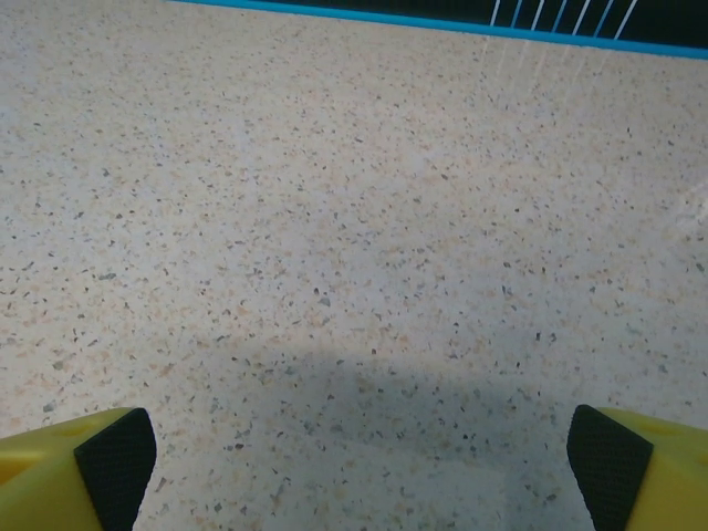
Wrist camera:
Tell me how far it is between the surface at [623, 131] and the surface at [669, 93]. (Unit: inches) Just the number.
3
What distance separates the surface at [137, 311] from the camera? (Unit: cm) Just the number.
19
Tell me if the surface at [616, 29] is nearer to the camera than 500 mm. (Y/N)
Y
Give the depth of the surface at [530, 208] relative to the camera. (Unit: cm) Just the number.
24
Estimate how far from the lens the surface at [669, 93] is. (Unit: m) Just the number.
0.32
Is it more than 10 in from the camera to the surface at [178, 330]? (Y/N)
N
